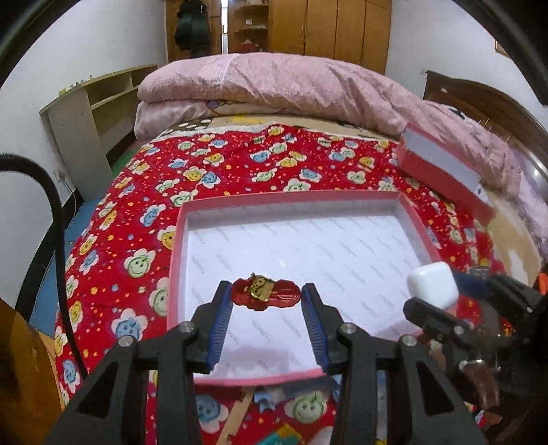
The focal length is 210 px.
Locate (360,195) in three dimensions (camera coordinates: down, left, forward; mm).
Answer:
(-48, -119, 239)

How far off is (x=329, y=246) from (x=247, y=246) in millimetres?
89

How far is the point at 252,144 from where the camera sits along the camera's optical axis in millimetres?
388

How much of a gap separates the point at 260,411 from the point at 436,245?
0.301 m

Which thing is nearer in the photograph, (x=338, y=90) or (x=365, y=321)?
(x=365, y=321)

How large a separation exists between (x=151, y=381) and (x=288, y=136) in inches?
18.19

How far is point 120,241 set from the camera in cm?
21.6

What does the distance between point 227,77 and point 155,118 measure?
0.877 feet

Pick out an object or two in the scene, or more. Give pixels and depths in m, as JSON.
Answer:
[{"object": "gold charm", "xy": [264, 293], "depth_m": 0.112}, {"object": "shallow red-rimmed tray", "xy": [175, 261], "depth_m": 0.175}]

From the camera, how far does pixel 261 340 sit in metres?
0.164

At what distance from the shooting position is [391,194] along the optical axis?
0.795ft

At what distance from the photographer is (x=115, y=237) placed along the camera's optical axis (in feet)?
0.716

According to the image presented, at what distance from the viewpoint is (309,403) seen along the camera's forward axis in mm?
131

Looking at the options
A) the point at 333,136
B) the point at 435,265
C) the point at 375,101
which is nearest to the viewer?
the point at 435,265

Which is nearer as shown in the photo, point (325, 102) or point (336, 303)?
point (336, 303)

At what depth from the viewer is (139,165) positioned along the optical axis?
0.357 meters

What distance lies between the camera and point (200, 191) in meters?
0.282

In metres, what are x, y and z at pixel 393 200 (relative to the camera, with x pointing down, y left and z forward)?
(-0.046, -0.177, 0.249)
